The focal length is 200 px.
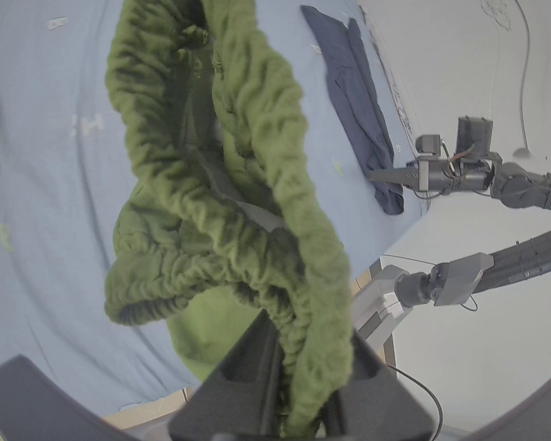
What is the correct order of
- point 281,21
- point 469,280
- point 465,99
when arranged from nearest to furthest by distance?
point 469,280, point 281,21, point 465,99

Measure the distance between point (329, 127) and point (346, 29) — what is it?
1.647ft

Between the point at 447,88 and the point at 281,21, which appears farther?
the point at 447,88

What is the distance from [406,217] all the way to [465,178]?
0.408 meters

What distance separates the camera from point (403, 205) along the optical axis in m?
0.535

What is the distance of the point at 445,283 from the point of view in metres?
0.328

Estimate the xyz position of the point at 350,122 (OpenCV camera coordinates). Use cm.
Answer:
(19.6, -25.7, 46.8)

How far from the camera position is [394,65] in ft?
2.079

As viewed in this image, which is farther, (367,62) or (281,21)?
(367,62)

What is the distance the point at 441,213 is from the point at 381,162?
0.482 metres

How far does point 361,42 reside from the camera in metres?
0.499

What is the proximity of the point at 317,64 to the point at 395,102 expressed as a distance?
45.0 cm

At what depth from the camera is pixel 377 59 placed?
63.4 cm

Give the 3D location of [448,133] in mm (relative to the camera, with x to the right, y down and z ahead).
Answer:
(673, -330, 568)

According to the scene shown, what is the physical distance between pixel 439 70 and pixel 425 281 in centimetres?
79.3

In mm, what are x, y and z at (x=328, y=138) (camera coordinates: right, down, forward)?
(121, -190, 431)

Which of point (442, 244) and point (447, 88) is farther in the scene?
point (442, 244)

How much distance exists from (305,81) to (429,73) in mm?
614

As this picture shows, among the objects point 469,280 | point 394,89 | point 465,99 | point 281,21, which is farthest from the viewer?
point 394,89

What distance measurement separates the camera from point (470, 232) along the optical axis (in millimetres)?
605

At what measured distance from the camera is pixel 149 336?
239 mm

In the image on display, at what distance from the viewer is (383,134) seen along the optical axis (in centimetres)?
54.2

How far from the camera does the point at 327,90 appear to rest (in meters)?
0.443
